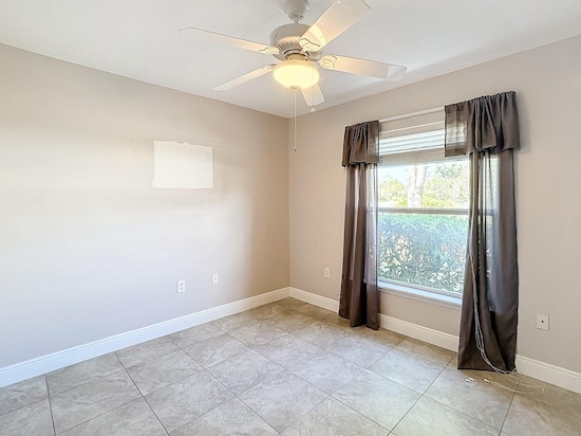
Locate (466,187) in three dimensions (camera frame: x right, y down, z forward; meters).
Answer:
(1.53, -0.26, 2.48)

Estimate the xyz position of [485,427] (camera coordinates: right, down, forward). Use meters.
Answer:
(1.14, 1.21, 1.72)

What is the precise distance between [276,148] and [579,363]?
345 centimetres

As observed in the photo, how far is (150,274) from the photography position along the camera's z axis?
2925 mm

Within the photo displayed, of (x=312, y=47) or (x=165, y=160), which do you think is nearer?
(x=312, y=47)

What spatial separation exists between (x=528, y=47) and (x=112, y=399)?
150 inches

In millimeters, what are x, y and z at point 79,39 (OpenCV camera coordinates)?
(-1458, -1240, 2061)

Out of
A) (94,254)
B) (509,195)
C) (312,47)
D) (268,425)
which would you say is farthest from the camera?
(94,254)

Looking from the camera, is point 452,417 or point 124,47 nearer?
point 452,417

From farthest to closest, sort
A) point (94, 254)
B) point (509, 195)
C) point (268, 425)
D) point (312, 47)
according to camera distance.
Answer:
1. point (94, 254)
2. point (509, 195)
3. point (268, 425)
4. point (312, 47)

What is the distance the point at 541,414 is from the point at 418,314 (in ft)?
3.55

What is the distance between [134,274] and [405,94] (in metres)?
3.07

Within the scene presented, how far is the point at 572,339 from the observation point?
198cm

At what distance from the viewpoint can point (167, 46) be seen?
2.13 metres

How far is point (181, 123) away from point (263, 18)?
160cm

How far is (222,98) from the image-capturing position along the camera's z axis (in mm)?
3246

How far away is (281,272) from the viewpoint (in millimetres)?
4030

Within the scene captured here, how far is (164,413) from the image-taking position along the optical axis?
76.1 inches

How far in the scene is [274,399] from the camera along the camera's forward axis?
2.03 meters

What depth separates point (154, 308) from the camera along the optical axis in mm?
2970

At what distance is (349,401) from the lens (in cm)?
198

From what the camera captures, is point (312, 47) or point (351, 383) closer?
point (312, 47)

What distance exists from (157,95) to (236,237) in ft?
5.57
